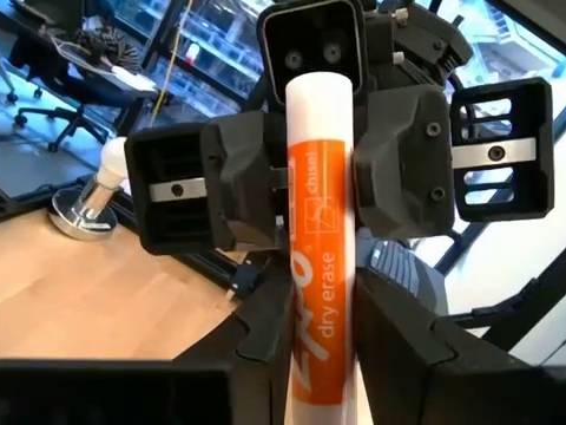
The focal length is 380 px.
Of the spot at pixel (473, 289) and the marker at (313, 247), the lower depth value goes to the marker at (313, 247).
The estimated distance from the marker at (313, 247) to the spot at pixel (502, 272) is 109.9 inches.
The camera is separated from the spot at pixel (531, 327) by 23.9 inches.
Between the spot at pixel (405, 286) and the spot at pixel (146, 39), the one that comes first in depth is the spot at pixel (405, 286).
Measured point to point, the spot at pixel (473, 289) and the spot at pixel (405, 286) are 77.4 inches apart.
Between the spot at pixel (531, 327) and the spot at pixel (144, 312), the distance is 23.3 inches.
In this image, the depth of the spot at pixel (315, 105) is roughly 3.8 inches.
